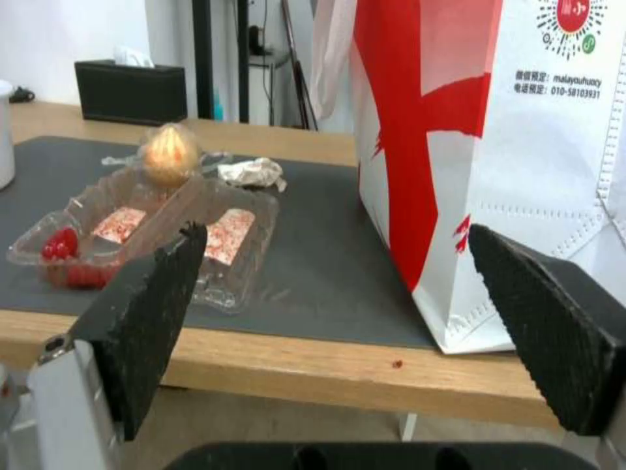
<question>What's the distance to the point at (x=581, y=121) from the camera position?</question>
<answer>Around 204 millimeters</answer>
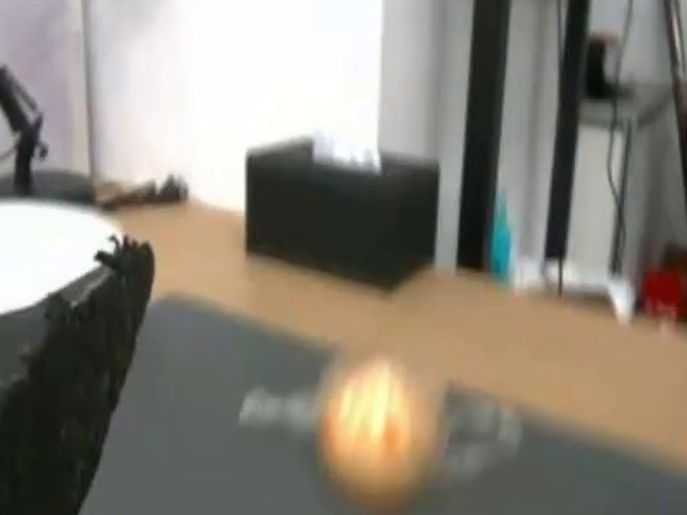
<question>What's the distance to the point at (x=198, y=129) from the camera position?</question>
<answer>Around 1015 millimeters</answer>
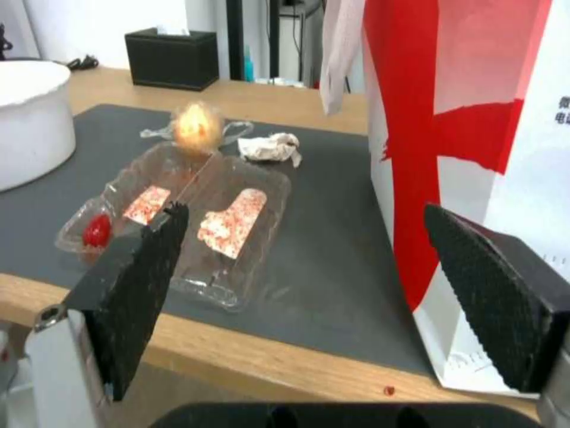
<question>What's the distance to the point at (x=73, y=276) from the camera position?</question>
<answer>Around 295 millimeters</answer>
